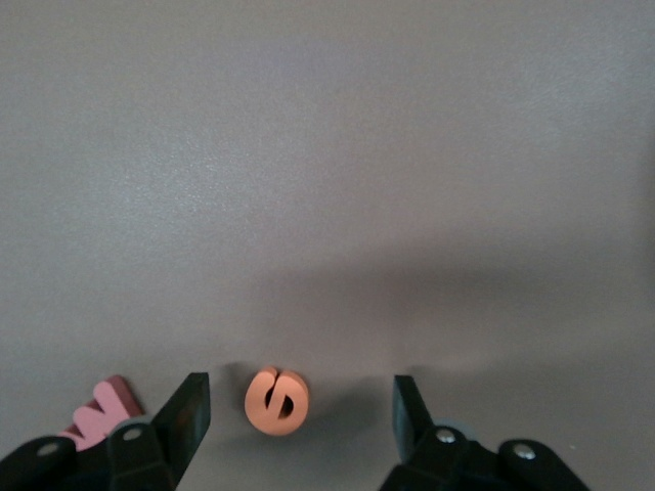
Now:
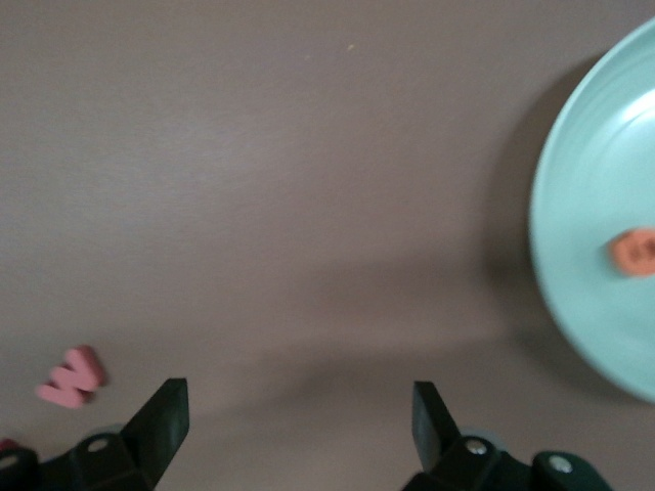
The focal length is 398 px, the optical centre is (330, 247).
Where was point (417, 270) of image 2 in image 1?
[573, 263]
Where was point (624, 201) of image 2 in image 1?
out of view
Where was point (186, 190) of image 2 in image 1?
[259, 161]
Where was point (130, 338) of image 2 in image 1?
[181, 363]
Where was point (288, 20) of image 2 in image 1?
out of view
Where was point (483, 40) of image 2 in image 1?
out of view
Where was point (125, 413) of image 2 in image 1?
hidden
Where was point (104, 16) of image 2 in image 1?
out of view
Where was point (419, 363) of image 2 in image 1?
[578, 391]
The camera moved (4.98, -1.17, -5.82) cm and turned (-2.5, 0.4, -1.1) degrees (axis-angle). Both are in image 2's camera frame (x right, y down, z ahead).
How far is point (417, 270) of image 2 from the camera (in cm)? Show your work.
In image 1: (573, 263)
Lens distortion: small
With the camera's turn undone = (573, 263) rotated by (2.5, -0.4, 1.1) degrees = (569, 250)
Parallax in x = 569 − 417 = 152 px
Pixels from centre = 569 − 330 = 239 px
Depth = (focal length × move right − pixels from centre × move ahead) ÷ parallax = (398 × 4.98 − 239 × (-5.82)) ÷ 152 = (1982.04 − (-1390.98)) ÷ 152 = 3373.02 ÷ 152 = 22.2 cm
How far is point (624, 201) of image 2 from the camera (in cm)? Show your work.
In image 1: out of view, so can't triangulate
Estimated depth ≈ 20.6 cm
